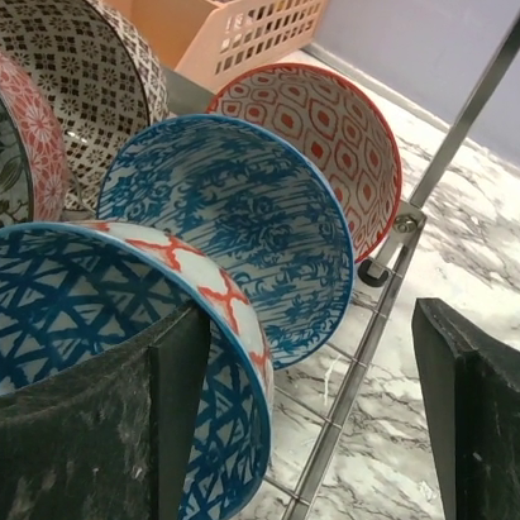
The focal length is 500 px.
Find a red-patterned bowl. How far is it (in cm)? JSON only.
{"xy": [305, 104], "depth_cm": 28.9}
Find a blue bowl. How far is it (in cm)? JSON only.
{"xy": [213, 180], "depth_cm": 24.7}
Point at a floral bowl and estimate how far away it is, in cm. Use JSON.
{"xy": [38, 296], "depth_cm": 18.1}
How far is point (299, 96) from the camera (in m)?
0.29
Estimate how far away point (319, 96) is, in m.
0.28
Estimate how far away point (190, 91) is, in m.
0.33
